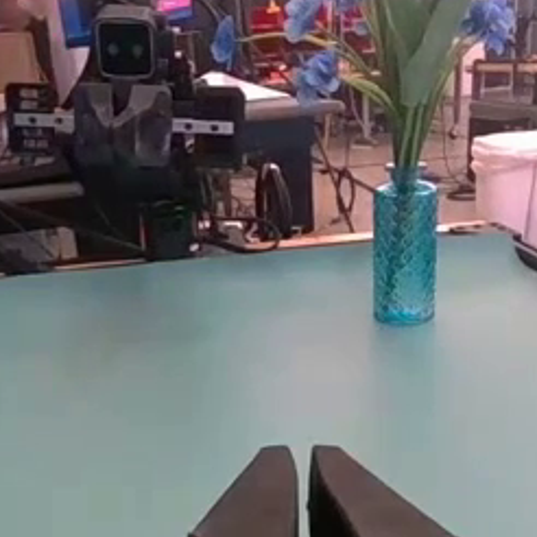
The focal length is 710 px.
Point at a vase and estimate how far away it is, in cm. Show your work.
Pixel: (404, 201)
Endpoints: (402, 324), (407, 169)
Span in the image = sqrt((407 - 402)^2 + (324 - 169)^2) = 155 px
True span: about 11.9 cm
Depth = focal length * true span / span in the image = 710 * 11.9 / 155 = 54.5 cm
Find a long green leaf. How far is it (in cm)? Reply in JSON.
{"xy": [428, 62], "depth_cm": 49.7}
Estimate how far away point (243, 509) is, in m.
0.08
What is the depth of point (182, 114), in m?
0.65
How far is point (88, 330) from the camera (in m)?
0.59
